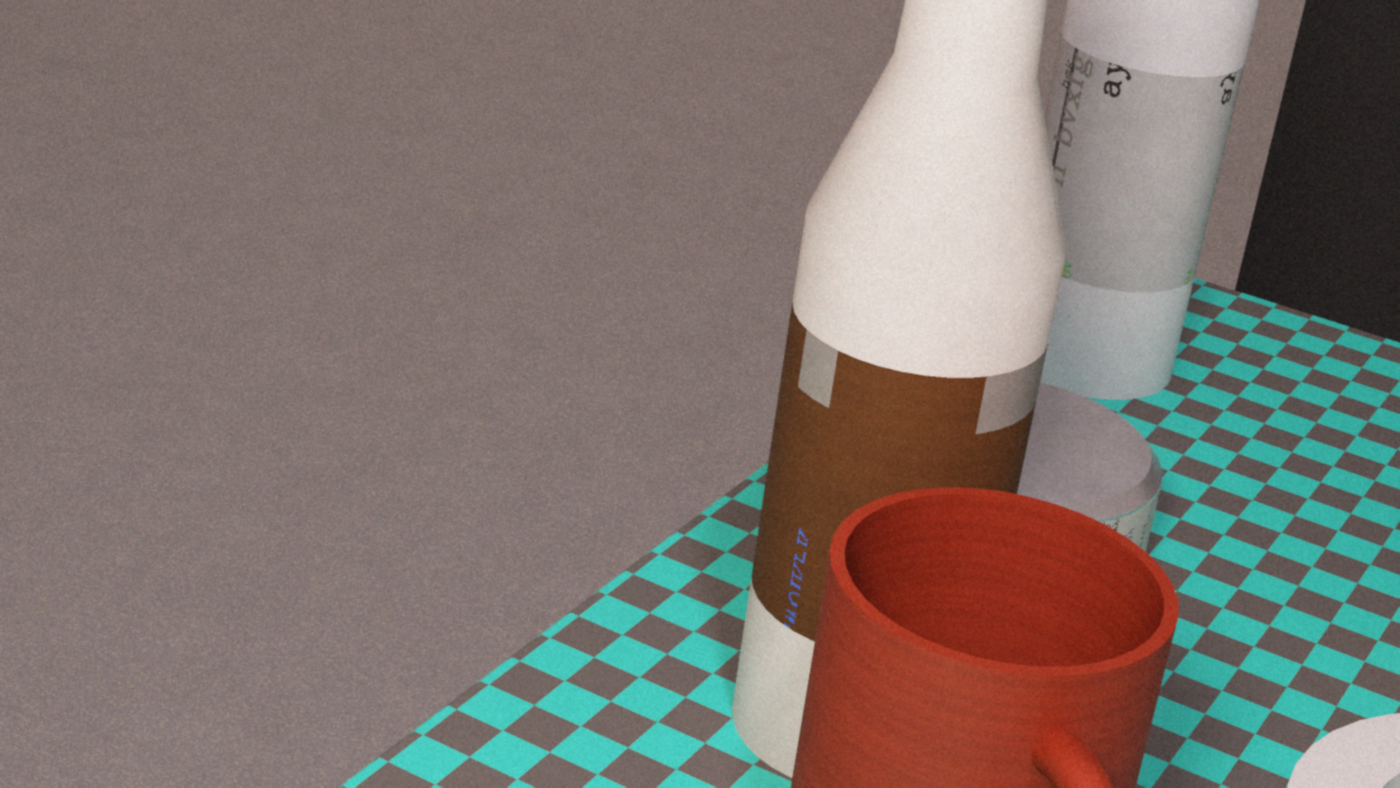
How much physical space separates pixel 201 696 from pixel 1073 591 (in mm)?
1713

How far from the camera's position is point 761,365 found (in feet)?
9.408

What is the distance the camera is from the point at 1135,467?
0.656 m

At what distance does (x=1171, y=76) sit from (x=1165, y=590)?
0.287 meters

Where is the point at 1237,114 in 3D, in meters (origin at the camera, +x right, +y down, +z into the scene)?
(0.927, -0.482, 3.961)

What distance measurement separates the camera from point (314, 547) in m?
2.366

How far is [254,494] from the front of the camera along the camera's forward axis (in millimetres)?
2446

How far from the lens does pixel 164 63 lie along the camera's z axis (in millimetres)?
3570

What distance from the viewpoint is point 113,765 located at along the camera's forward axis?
200.9 centimetres

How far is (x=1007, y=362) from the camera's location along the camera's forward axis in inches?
20.21

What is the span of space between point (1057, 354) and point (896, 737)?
334 mm

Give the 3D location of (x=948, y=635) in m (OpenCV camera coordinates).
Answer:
(0.056, 0.055, 0.520)

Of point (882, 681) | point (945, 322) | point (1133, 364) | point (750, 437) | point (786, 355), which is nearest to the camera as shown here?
point (882, 681)

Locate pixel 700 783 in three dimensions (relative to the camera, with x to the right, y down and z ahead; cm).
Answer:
(0.0, 9.4, 55.7)

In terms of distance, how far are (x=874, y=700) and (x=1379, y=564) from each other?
0.956 ft

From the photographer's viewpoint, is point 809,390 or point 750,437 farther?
point 750,437

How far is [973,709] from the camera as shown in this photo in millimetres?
447

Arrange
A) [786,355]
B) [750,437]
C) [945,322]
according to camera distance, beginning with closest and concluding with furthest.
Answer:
[945,322]
[786,355]
[750,437]

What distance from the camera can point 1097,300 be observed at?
0.758 m

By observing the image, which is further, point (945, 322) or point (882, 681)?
point (945, 322)

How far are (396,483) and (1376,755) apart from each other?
200.5 centimetres

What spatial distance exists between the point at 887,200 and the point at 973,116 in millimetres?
26
